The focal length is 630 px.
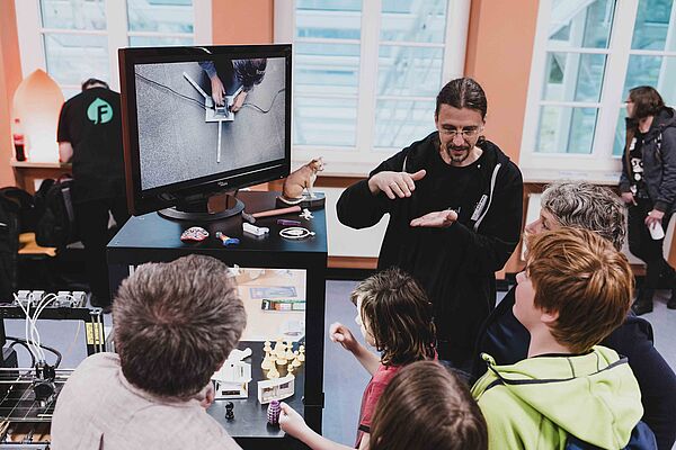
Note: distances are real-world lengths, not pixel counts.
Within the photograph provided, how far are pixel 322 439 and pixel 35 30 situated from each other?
364cm

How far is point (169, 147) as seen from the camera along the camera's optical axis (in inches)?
74.9

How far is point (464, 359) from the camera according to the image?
2082 mm

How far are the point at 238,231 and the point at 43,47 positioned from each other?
9.63 feet

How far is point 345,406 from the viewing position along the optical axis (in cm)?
305

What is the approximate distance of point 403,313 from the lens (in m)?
1.74

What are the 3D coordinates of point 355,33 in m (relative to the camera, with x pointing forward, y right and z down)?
(4.18, 0.12, -1.27)

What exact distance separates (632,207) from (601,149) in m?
0.53

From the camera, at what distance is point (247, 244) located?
188cm

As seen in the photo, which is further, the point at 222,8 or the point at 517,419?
the point at 222,8

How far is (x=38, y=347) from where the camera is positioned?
1.88 metres

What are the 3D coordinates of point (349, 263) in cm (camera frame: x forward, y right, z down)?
(445, 8, 27)

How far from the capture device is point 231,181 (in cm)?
213

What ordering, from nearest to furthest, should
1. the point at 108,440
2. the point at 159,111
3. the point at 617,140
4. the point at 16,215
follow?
the point at 108,440 < the point at 159,111 < the point at 16,215 < the point at 617,140

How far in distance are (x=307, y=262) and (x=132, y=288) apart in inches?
30.5

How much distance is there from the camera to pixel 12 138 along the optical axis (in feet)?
13.2

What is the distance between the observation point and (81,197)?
368 cm

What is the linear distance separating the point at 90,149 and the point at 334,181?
152cm

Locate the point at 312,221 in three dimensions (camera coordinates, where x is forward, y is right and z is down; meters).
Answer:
(2.13, -0.09, -0.01)

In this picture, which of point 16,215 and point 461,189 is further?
point 16,215

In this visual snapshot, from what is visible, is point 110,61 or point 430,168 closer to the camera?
point 430,168

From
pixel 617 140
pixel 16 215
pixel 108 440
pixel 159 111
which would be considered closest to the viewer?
pixel 108 440

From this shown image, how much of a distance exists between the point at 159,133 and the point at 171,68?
0.63 ft
